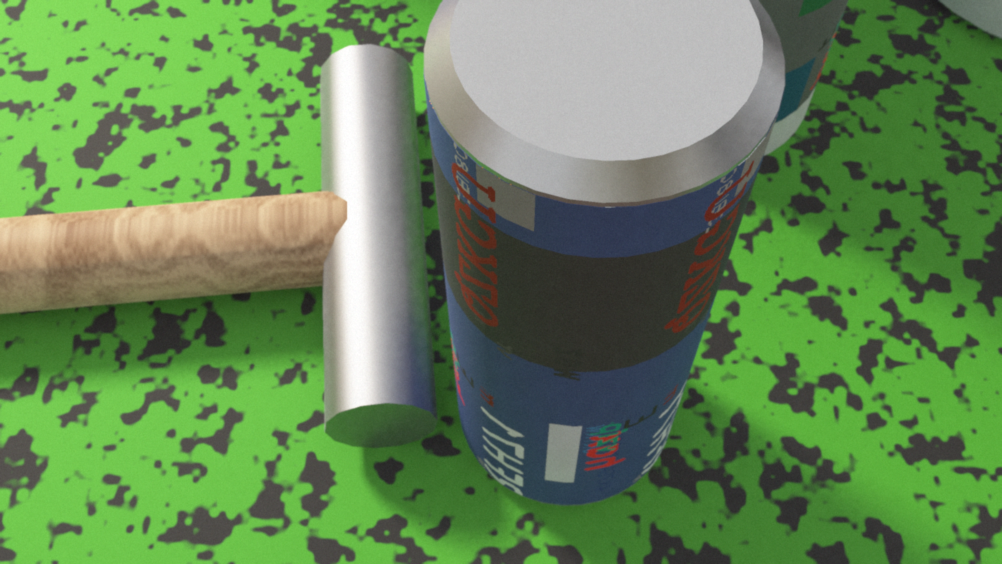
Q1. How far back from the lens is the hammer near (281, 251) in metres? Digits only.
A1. 0.265

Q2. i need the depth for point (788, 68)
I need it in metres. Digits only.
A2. 0.273

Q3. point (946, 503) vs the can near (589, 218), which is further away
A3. point (946, 503)

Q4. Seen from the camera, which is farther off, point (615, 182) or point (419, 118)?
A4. point (419, 118)

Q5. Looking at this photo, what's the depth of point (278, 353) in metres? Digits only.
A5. 0.275

